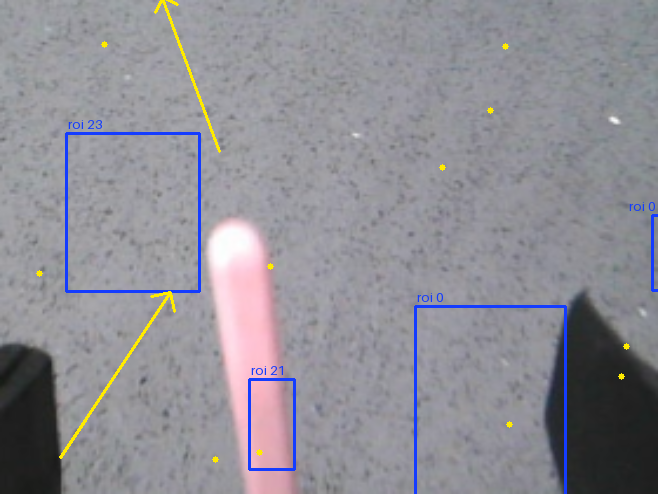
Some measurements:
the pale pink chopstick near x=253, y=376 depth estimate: 11.2cm.
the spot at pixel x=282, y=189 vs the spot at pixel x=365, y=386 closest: The spot at pixel x=365, y=386.
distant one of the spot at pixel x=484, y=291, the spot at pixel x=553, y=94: The spot at pixel x=553, y=94.
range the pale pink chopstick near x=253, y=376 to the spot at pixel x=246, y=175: 28.6cm.
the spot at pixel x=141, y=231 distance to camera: 36.7cm.
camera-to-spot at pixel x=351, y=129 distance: 41.6cm.
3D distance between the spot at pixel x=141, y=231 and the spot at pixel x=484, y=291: 15.1cm.
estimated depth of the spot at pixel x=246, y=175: 39.2cm.
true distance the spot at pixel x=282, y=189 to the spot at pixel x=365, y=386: 10.5cm.
